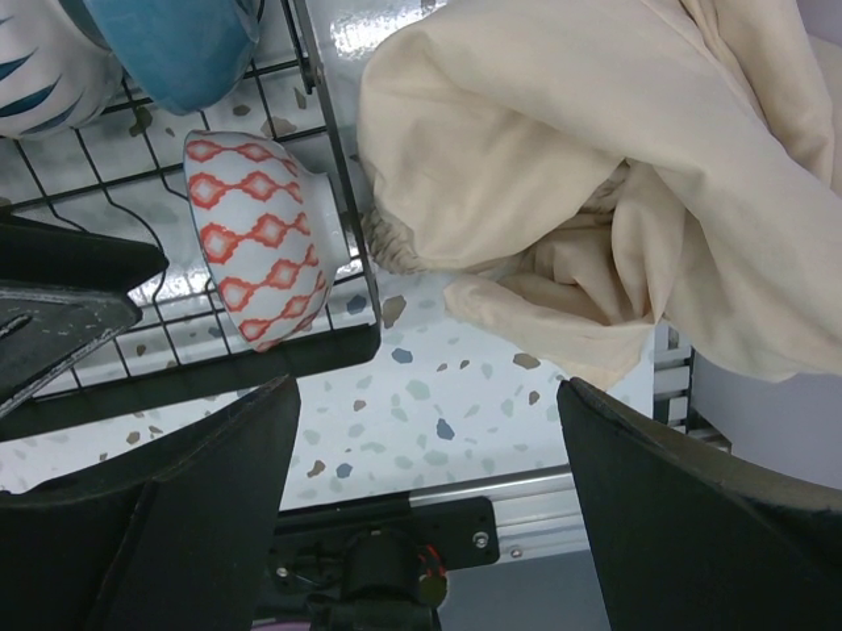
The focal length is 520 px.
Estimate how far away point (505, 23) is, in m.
0.212
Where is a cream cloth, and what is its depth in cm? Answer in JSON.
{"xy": [750, 279], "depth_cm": 22.8}
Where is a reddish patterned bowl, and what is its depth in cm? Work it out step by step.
Pixel: (265, 213)
Opposite edges: (243, 133), (296, 331)
Apparent size = sqrt((296 - 243)^2 + (331 - 133)^2) = 205 px
True size: about 9.7 cm
Distance from the camera = focal length * true size / apparent size = 520 * 9.7 / 205 = 24.6 cm
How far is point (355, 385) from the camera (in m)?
0.388
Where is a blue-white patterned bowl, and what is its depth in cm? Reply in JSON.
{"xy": [59, 78], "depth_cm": 21.5}
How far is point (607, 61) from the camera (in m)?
0.207
